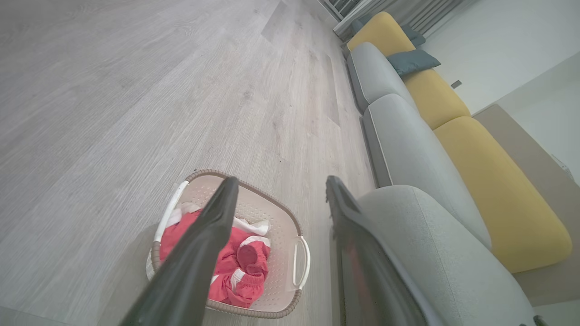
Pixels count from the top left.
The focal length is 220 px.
How far away does point <147, 169> sit from the point where this was shot? Measure in cm. 52.9
How far away does point <223, 129> sit from the point where this was shot? Measure in cm. 76.4
How far away does point <99, 90> sit from the point where this was shot? Measure in cm. 54.8
How far away does point <494, 64> sit from the point where this was shot? Measure in cm. 224.1
